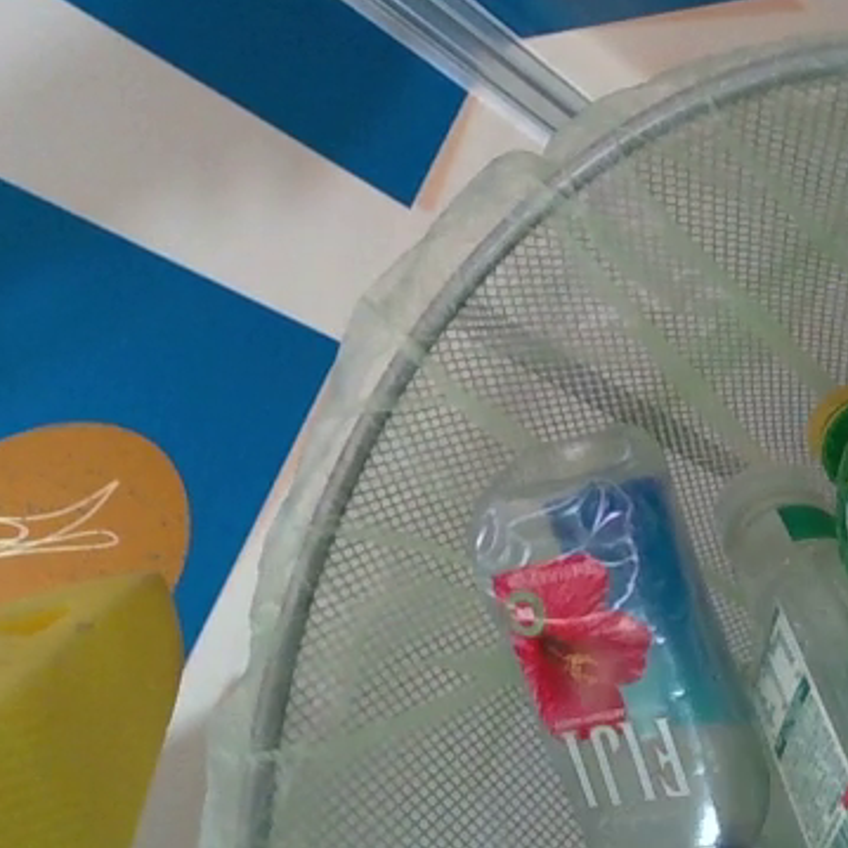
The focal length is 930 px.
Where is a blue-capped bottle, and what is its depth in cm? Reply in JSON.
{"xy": [586, 563], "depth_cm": 25.2}
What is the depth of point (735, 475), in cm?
33.4
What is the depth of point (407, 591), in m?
0.276
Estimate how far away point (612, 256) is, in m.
0.264
